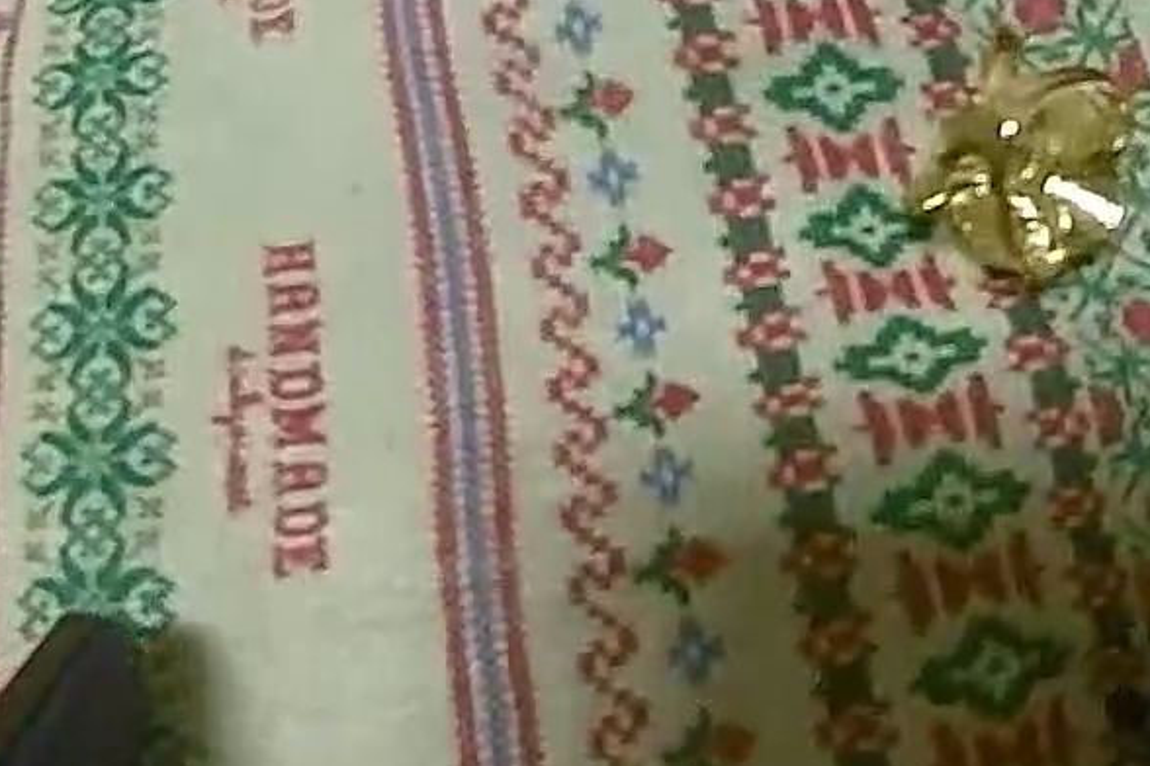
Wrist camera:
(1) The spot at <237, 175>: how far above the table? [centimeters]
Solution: 0.0 cm.
